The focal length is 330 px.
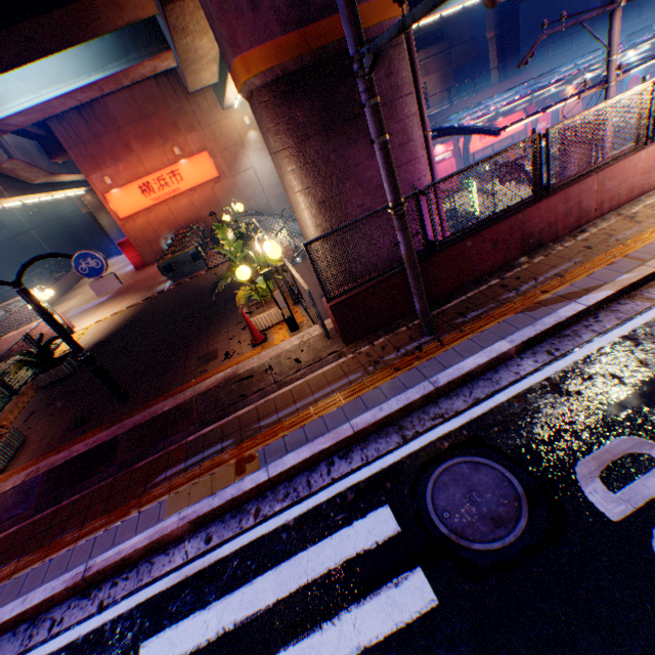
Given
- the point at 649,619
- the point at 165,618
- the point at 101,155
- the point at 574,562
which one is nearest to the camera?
the point at 649,619

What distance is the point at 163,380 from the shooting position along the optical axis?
7.84m

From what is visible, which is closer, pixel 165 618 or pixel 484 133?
pixel 165 618

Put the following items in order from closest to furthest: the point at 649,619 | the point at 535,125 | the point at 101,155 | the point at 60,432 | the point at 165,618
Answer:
the point at 649,619
the point at 165,618
the point at 60,432
the point at 101,155
the point at 535,125

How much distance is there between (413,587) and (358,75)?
5.66m

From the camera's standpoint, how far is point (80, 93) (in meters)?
12.4

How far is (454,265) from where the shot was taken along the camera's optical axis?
6461 millimetres

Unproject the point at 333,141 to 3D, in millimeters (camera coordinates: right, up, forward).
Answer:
(110, 3634, 6406)

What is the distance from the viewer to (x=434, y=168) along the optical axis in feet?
25.2

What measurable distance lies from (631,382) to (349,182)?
18.7 ft

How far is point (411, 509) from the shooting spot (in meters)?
3.82

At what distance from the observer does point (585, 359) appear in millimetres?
4621

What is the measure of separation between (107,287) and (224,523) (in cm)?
503

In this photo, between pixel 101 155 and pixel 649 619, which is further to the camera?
pixel 101 155

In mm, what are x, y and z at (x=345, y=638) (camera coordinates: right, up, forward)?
(169, -2938, 3098)

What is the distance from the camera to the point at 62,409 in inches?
334

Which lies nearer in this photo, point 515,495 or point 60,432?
point 515,495

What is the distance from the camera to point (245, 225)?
47.3 feet

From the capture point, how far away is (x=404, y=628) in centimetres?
300

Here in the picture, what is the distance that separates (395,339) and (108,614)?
18.5 ft

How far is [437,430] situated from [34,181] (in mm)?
27133

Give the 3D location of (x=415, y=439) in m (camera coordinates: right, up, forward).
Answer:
(1.22, -1.56, 4.56)

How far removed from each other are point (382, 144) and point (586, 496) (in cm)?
465
